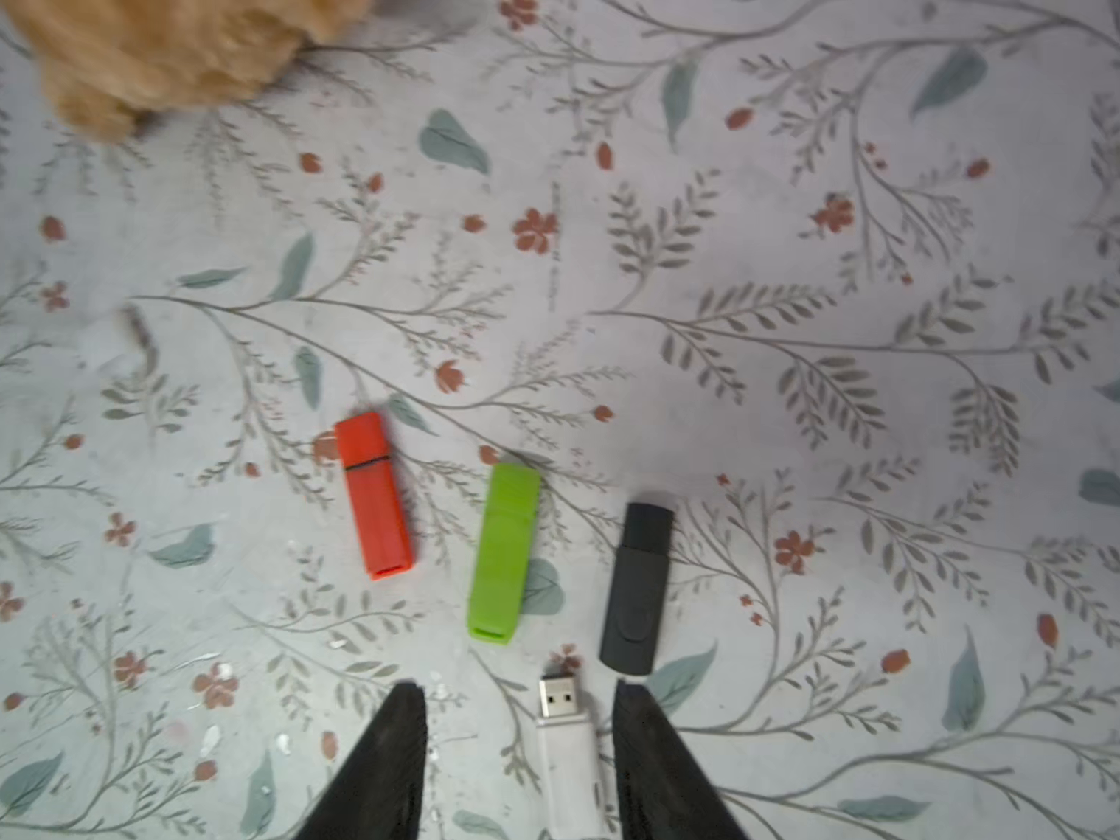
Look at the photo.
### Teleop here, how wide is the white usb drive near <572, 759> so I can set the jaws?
I'd say 20 millimeters.

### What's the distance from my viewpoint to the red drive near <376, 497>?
Roughly 180 millimeters from the viewpoint.

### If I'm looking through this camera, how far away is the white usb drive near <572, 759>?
170 millimeters.

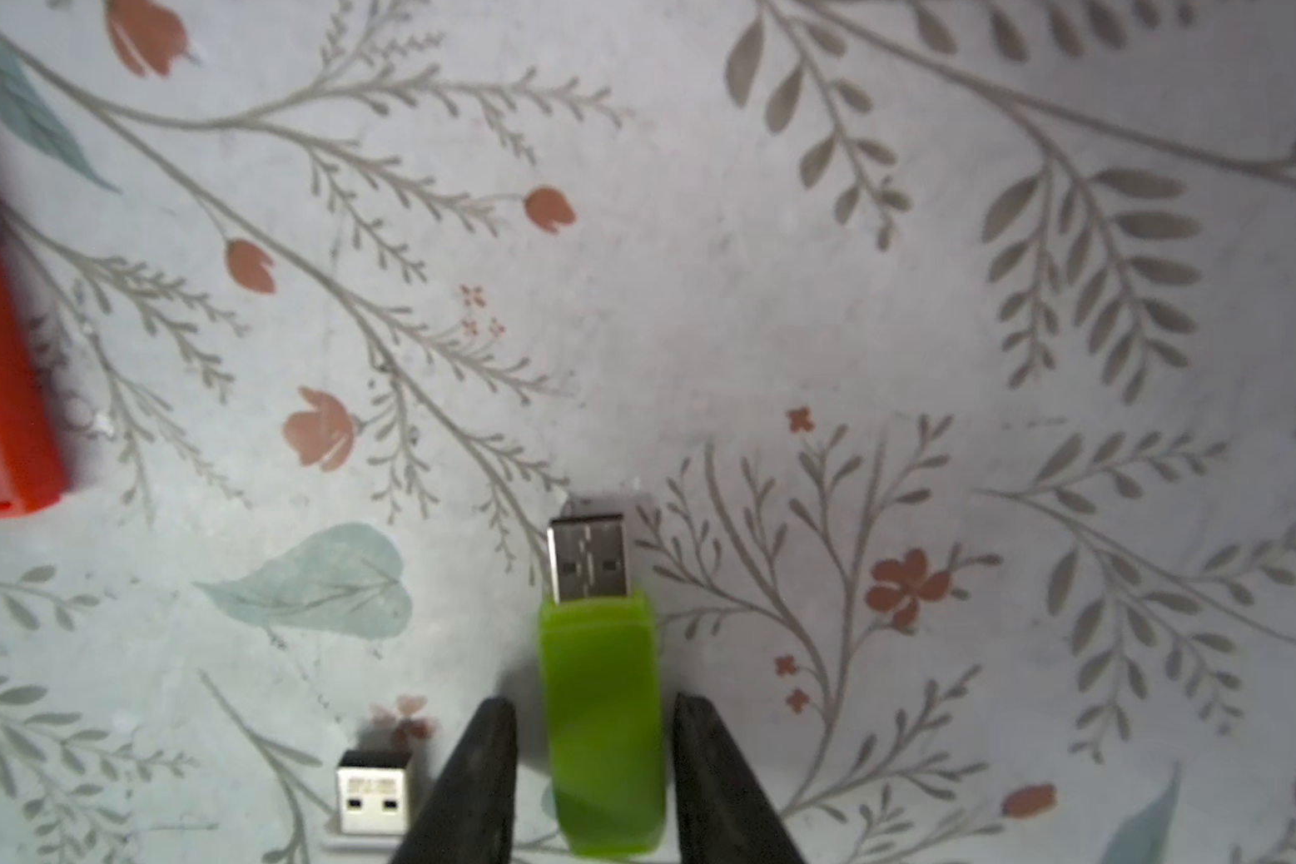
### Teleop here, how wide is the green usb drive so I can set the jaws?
I'd say 18 millimeters.

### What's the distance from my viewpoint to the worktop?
Roughly 82 millimeters from the viewpoint.

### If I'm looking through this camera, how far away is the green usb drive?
88 millimeters.

